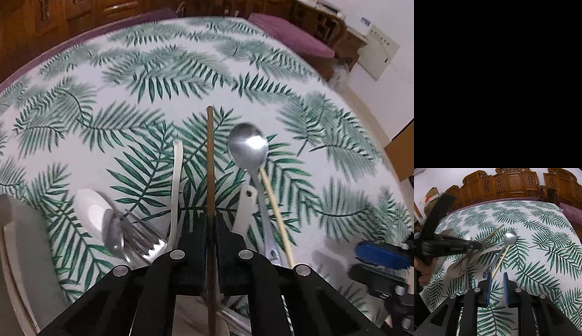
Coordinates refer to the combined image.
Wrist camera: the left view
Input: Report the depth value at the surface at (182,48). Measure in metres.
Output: Roughly 0.297 m from the viewpoint.
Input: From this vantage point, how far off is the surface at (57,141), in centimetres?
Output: Its depth is about 18.0 cm.
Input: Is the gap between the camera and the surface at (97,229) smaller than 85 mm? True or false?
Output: false
